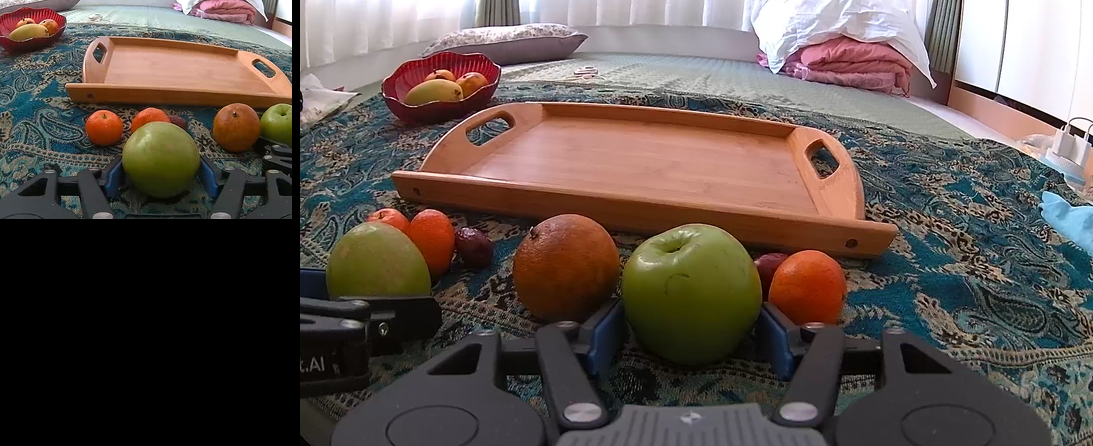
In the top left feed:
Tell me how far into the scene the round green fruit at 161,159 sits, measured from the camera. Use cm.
I'd say 12.0 cm.
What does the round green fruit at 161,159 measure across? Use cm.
About 5.4 cm across.
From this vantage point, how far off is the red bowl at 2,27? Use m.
Roughly 0.377 m.
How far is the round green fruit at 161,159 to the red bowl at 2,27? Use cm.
Straight line: 56.3 cm.
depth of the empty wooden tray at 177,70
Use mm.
Close to 348 mm.
